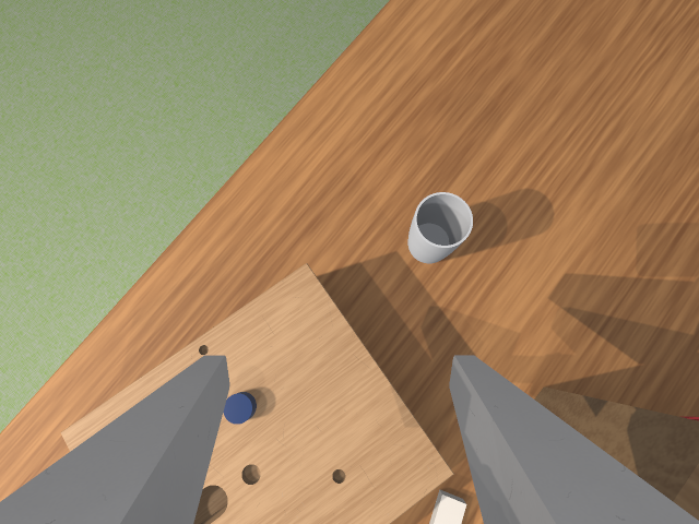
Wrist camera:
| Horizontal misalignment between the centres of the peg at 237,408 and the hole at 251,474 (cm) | 3.9 |
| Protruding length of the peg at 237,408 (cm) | 1.0 |
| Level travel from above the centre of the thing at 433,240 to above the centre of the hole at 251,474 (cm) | 19.4 |
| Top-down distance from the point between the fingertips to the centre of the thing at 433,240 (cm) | 10.7 |
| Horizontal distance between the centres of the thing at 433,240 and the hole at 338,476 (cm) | 16.8 |
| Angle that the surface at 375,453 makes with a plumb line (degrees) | 90 |
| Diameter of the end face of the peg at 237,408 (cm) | 1.7 |
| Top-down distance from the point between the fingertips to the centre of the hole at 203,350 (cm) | 9.2 |
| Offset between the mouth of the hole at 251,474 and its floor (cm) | 0.7 |
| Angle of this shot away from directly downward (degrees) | 12 |
